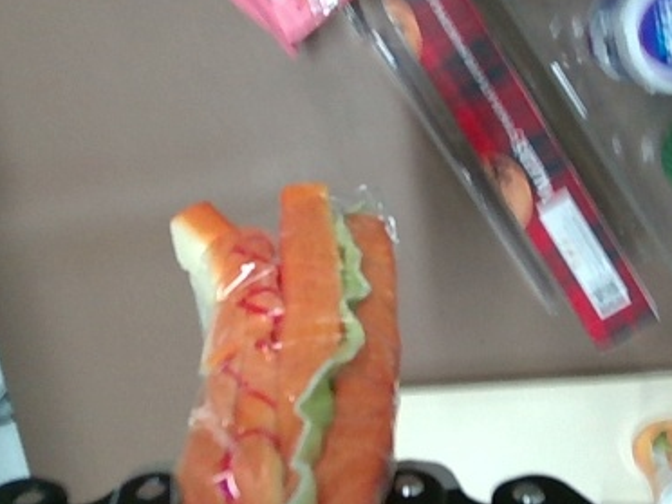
- closest to lens, point column 64, row 53 or point column 304, row 246: point column 304, row 246
- closest to lens, point column 398, row 74 or point column 326, row 497: point column 326, row 497
- closest to lens, point column 152, row 345 or point column 358, row 318: point column 358, row 318
- range to point column 347, row 327 (cm): 13
